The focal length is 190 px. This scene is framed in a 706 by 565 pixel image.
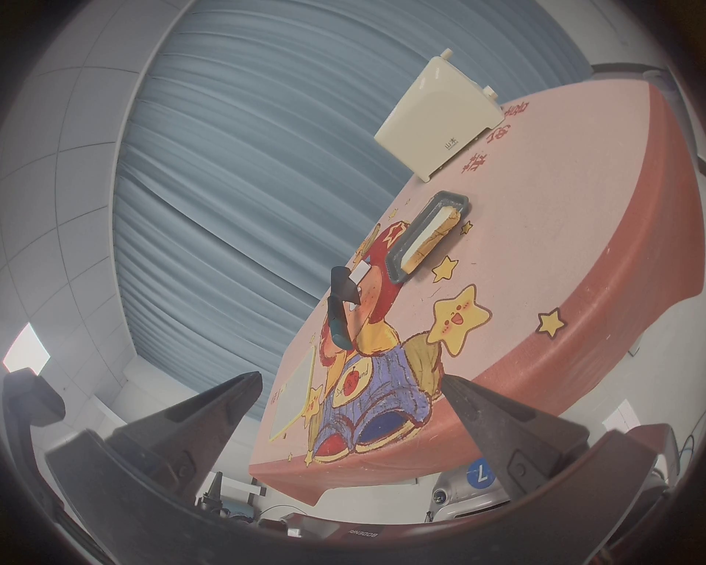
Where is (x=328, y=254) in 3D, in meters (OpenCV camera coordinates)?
(-0.155, -0.174, 1.192)

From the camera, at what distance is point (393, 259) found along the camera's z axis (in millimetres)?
335

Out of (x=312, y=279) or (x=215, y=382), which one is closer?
(x=312, y=279)

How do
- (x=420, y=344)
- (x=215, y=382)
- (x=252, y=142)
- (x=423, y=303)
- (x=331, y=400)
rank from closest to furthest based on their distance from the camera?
(x=420, y=344), (x=423, y=303), (x=331, y=400), (x=252, y=142), (x=215, y=382)

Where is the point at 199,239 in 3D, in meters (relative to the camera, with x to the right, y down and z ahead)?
(-1.081, -0.299, 1.108)

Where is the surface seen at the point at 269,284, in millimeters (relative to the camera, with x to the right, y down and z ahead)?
(-586, 16, 1279)

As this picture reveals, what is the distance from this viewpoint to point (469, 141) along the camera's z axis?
278 millimetres

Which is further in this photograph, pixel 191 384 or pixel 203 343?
pixel 191 384

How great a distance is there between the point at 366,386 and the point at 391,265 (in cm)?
19.4

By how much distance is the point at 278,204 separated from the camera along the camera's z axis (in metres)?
1.031

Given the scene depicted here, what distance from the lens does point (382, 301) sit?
29.7 centimetres

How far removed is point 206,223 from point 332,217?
86.9 centimetres

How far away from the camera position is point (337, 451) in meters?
0.182

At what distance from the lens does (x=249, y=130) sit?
81.4cm

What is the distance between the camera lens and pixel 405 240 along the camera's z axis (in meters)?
0.326

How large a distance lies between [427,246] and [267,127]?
1160 mm

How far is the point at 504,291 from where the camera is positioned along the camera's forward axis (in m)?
0.124

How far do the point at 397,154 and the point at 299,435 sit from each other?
60.5 centimetres

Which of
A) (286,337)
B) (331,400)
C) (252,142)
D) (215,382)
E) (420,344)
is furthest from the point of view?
(215,382)

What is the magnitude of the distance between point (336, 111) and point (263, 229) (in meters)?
0.803

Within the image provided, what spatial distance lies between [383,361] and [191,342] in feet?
8.004

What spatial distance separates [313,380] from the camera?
14.62 inches
